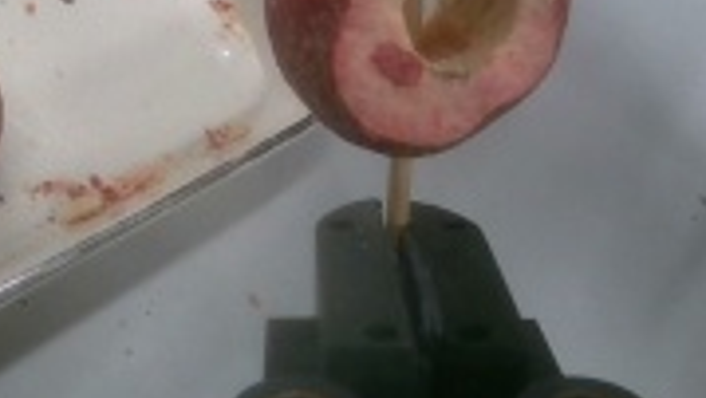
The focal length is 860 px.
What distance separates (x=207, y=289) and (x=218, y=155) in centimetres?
2.7

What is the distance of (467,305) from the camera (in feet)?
0.28

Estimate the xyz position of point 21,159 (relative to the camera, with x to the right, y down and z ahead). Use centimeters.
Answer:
(-5.4, -0.6, 13.6)

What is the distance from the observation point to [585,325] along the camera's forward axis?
209 millimetres

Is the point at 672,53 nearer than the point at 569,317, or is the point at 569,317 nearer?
the point at 569,317

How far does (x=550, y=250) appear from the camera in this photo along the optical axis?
0.21 meters

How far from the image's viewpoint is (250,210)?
0.16 metres

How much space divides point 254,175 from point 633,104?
0.16m

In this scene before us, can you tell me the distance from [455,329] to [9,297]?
72 mm

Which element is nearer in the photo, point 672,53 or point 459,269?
point 459,269

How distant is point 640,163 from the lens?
263 millimetres

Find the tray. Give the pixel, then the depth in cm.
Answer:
(124, 222), 12.7 cm

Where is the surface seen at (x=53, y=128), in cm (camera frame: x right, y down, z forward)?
(-5.1, -1.2, 14.3)

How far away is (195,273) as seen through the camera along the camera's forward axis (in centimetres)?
14.9

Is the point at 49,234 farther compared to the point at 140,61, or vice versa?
the point at 140,61

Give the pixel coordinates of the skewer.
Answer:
[400, 195]

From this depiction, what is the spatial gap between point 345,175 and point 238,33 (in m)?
0.04

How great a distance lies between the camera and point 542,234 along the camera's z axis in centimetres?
21.6

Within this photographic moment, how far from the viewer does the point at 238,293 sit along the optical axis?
0.15m
